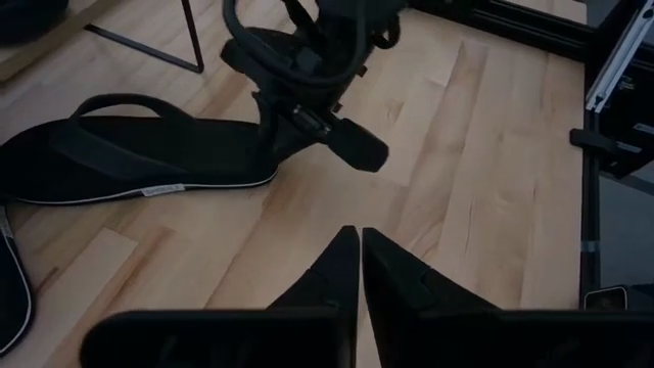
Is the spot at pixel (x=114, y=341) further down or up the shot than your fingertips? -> down
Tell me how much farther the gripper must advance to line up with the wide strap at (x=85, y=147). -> roughly 9.4 in
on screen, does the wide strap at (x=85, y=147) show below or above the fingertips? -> above
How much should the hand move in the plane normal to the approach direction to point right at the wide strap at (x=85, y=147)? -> left: 10.5 in and down: 0.9 in
